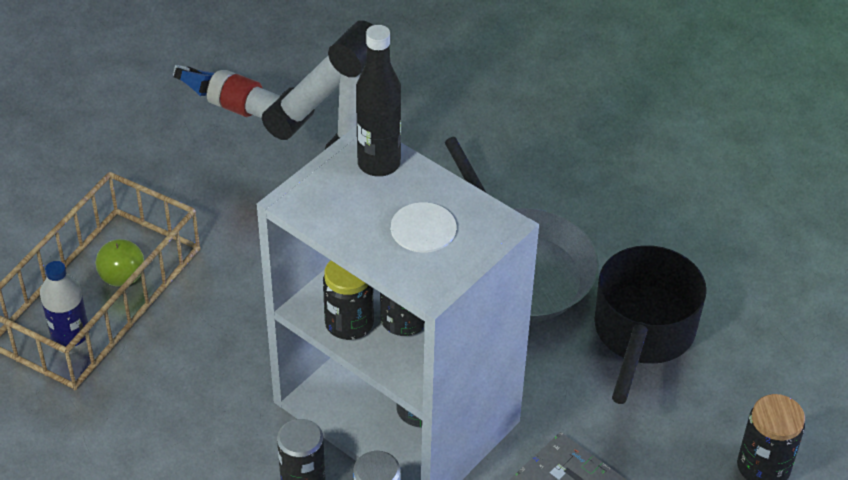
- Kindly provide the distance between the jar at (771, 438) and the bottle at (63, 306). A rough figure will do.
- 108 centimetres
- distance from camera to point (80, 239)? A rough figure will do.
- 271 centimetres
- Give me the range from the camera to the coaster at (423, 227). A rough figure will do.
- 217 centimetres
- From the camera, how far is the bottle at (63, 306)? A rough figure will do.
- 250 centimetres
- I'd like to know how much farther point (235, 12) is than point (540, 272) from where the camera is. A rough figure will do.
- 45 centimetres
